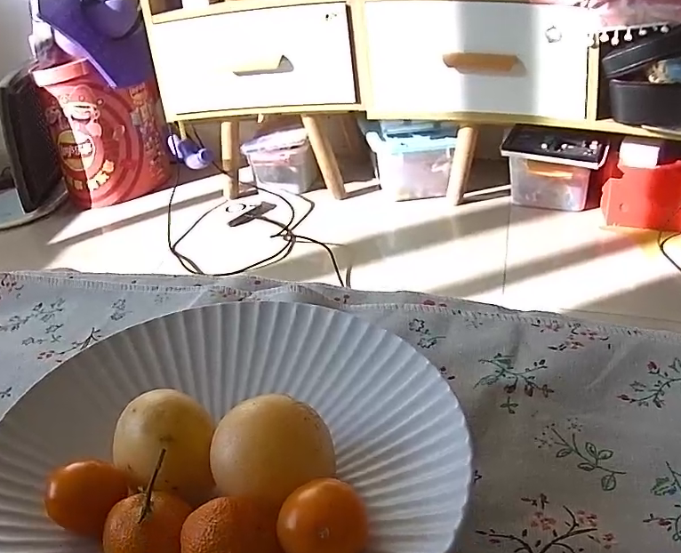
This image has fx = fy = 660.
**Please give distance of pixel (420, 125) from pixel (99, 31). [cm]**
49.1

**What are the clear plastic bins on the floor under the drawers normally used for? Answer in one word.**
Storage

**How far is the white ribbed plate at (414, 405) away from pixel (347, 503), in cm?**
5.3

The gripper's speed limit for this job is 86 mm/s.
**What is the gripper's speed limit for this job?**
86 mm/s

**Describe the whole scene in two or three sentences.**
A ribbed plate holding several round fruits sits on a cloth with a floral pattern. Behind it, a cabinet with drawers and wooden legs stands on a sunlit floor, with plastic bins underneath it. A dark cable lies on the floor, and a red tub stands to the left.

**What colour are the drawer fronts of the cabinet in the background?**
White

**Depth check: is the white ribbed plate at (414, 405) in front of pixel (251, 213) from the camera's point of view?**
yes

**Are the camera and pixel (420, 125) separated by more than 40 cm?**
yes

